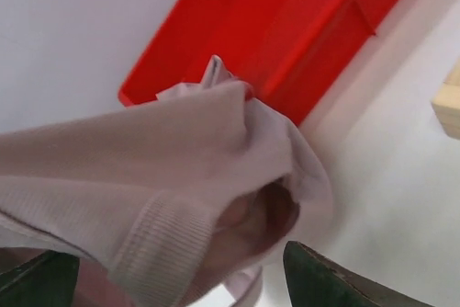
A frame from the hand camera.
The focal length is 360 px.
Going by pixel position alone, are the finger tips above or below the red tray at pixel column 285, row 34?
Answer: In the picture, the finger tips are below the red tray at pixel column 285, row 34.
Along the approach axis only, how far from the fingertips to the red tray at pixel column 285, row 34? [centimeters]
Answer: Around 37.2 centimeters forward.
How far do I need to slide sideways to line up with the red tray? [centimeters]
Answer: Should be 12.5 centimeters right.
